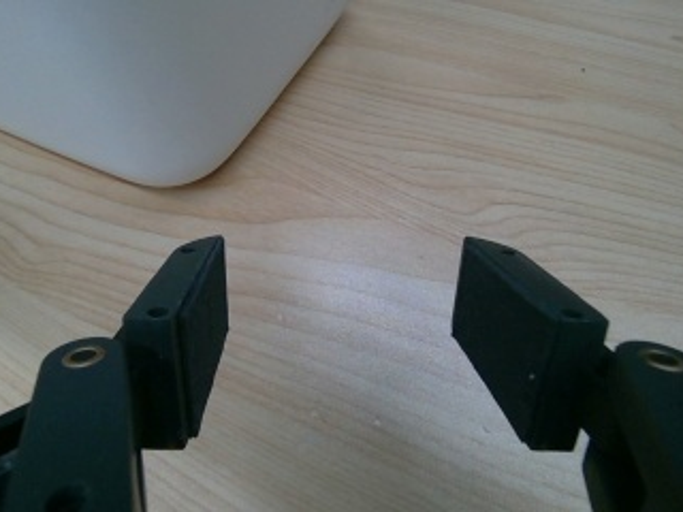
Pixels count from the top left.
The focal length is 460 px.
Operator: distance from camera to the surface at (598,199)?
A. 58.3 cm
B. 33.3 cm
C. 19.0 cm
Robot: C. 19.0 cm
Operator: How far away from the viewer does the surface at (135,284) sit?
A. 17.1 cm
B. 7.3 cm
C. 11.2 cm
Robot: A. 17.1 cm
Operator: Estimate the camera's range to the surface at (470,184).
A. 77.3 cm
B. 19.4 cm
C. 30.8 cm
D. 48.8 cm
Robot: B. 19.4 cm
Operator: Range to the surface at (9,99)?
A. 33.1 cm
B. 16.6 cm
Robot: B. 16.6 cm
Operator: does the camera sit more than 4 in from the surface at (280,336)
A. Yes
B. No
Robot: A. Yes
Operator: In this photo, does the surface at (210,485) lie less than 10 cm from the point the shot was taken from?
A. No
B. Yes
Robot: A. No
